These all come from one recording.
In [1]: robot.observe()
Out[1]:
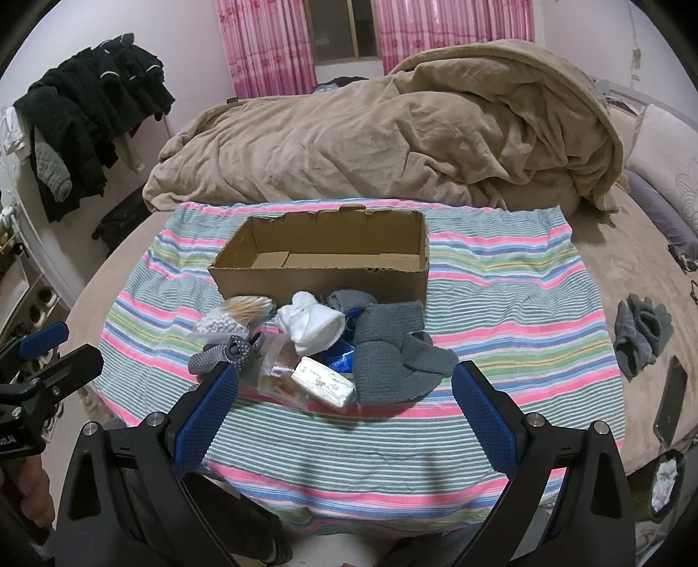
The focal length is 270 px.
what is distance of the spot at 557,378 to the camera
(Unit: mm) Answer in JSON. {"result_mm": 223}
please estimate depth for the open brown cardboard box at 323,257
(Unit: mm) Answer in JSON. {"result_mm": 387}
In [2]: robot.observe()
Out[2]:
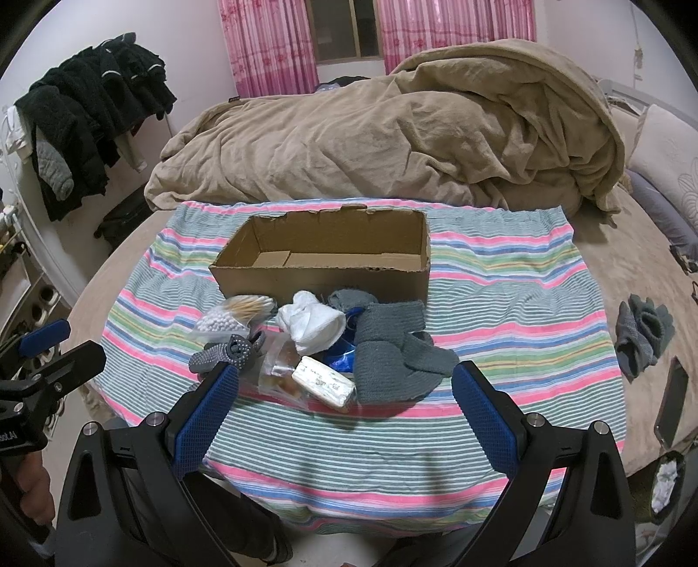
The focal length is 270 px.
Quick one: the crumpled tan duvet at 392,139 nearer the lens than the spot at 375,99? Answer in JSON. {"result": true}
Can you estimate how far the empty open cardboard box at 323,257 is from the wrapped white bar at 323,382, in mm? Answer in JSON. {"result_mm": 227}
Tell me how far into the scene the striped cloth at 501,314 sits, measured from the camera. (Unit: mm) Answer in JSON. {"result_mm": 274}
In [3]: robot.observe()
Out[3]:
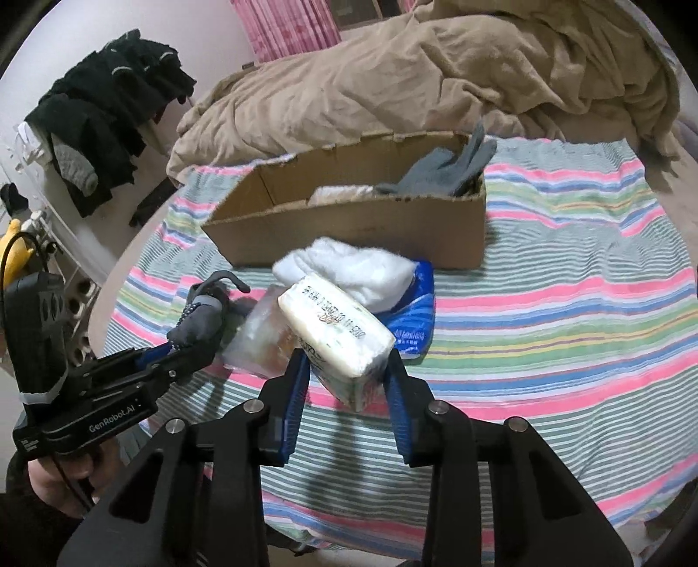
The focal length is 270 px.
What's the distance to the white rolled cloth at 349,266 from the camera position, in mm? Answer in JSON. {"result_mm": 162}
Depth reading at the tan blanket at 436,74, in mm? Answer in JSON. {"result_mm": 274}
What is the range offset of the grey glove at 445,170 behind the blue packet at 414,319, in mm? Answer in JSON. {"result_mm": 39}
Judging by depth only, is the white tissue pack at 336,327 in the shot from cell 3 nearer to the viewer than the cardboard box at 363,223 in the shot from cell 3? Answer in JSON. {"result": true}
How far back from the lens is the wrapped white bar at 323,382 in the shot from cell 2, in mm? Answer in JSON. {"result_mm": 192}
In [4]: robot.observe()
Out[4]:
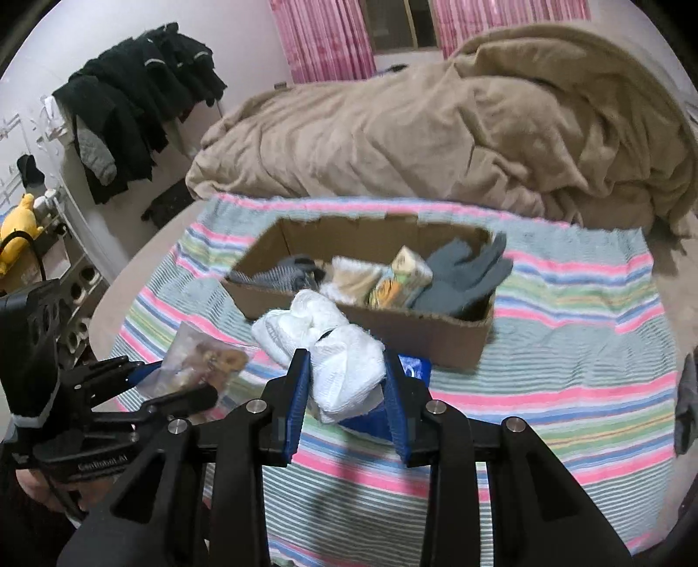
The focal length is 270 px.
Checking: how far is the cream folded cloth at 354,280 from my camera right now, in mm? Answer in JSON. {"result_mm": 270}
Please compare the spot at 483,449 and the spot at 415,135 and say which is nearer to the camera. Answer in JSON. {"result": "spot at 483,449"}
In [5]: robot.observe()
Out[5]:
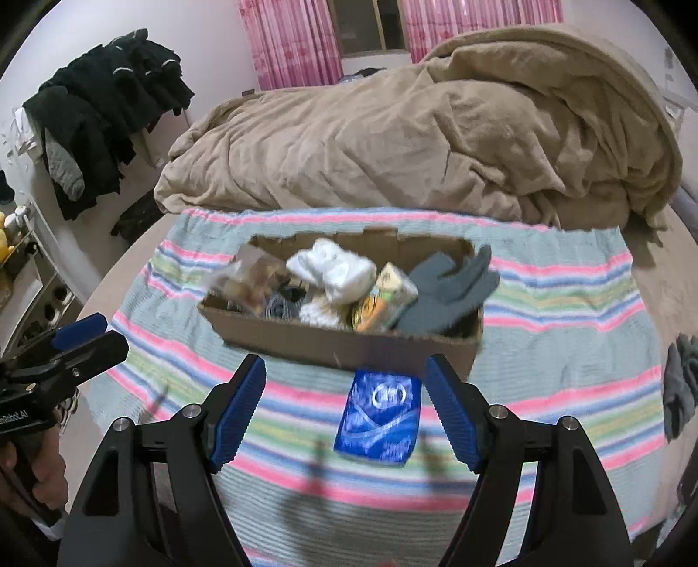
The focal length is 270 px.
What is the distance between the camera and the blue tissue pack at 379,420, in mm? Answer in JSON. {"result_mm": 184}
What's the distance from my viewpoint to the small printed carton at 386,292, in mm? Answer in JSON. {"result_mm": 219}
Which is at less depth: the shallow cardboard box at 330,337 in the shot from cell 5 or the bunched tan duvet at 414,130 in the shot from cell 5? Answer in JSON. {"result": "shallow cardboard box"}
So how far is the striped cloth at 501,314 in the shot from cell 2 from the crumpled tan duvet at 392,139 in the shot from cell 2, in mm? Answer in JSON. {"result_mm": 332}
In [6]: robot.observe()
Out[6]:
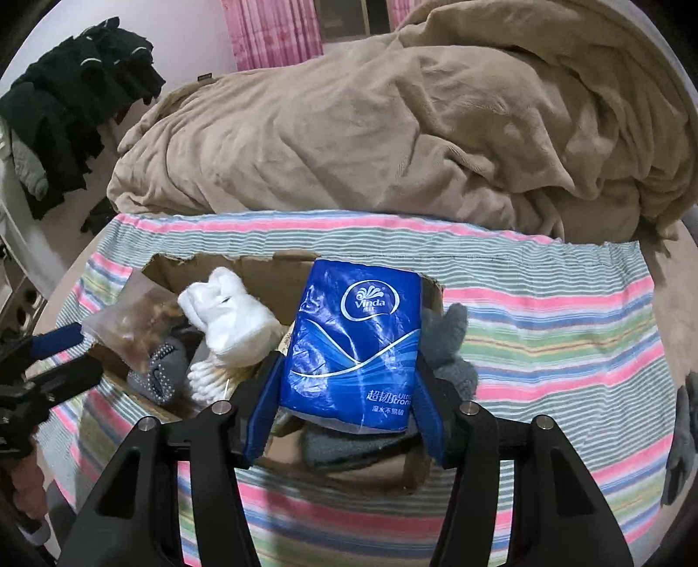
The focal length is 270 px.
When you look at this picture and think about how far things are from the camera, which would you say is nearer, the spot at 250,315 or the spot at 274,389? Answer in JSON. {"result": "spot at 274,389"}
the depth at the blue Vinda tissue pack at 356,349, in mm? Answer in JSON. {"result_mm": 105}
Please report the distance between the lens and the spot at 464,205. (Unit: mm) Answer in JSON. {"result_mm": 254}
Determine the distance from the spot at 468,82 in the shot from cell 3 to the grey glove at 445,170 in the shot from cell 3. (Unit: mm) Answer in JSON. {"result_mm": 210}
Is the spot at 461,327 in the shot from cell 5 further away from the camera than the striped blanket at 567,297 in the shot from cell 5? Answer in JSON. {"result": false}
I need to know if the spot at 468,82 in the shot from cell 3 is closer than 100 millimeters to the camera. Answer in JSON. {"result": false}
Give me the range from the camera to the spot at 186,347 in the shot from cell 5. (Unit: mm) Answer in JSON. {"result_mm": 270}
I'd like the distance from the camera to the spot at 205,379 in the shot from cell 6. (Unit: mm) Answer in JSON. {"result_mm": 156}
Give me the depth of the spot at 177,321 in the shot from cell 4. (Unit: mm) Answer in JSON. {"result_mm": 351}
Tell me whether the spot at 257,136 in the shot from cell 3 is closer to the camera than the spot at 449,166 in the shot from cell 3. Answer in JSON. {"result": false}
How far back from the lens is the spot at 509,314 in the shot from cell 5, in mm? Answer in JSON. {"result_mm": 247}
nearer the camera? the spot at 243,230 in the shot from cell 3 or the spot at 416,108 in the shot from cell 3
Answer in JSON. {"result": "spot at 243,230 in the shot from cell 3"}
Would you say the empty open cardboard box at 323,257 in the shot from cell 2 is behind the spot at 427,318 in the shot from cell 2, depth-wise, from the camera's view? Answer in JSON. {"result": true}
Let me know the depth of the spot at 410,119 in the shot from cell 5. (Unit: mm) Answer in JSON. {"result_mm": 325}
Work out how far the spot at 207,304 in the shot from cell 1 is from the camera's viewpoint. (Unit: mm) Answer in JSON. {"result_mm": 343}
